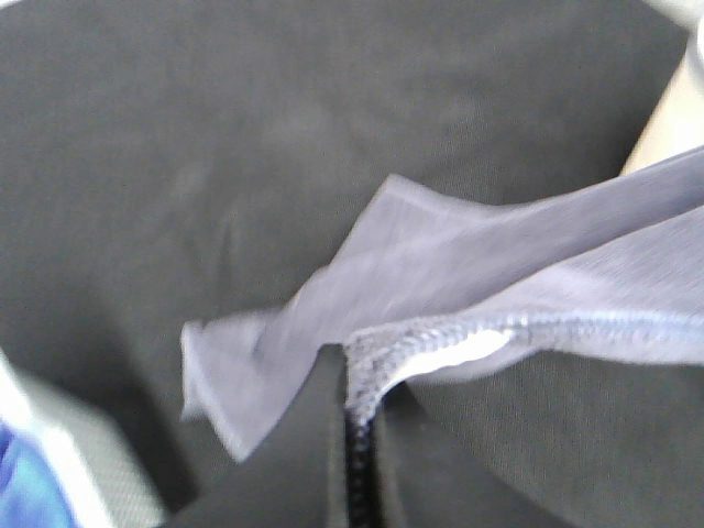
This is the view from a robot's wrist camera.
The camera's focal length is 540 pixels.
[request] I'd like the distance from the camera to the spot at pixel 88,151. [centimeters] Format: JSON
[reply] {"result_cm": 51}
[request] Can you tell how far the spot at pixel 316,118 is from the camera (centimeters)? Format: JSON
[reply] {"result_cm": 51}
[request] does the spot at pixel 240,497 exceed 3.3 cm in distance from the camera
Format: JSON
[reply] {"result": true}
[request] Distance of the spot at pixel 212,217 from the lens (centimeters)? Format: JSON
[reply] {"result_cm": 48}
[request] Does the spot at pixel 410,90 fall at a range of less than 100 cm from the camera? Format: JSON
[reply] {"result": true}
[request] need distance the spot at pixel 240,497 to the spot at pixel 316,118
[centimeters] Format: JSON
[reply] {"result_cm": 47}
